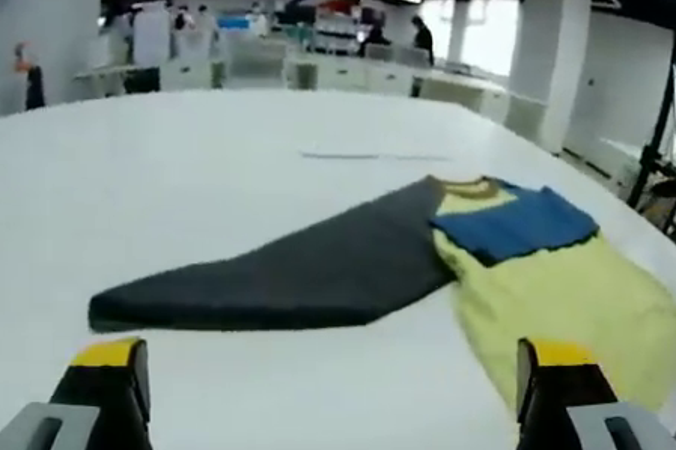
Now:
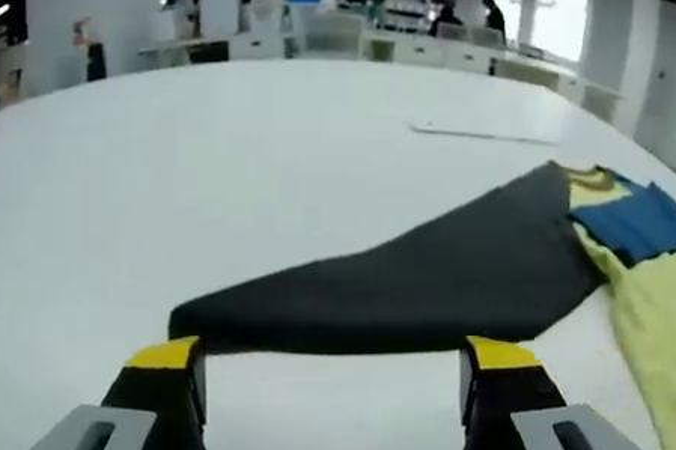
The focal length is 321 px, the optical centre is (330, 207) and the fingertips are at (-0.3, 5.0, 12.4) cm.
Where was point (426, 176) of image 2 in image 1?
[305, 196]
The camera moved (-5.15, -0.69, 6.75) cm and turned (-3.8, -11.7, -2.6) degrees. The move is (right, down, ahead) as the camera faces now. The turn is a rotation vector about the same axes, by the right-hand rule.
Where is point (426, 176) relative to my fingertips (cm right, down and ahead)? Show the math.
In image 1: (305, 196)
Lens distortion: too large to triangulate
Depth by eye: about 31.6 cm
Right of the camera: about 9.8 cm
Down from the camera: about -3.2 cm
Offset = (right, down, depth) - fingertips = (9.8, -3.2, 31.6) - (-0.3, 5.0, 12.4) = (10.1, -8.2, 19.2) cm
Would closing now pinch that exact spot? no
